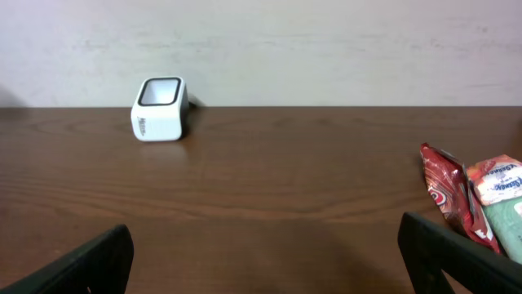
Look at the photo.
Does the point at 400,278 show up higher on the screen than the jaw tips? No.
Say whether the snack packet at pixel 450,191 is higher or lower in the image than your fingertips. Higher.
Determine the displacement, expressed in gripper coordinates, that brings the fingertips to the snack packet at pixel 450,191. Right: 24.0 cm / down: 11.8 cm / forward: 20.7 cm.
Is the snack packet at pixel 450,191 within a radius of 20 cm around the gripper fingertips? No.
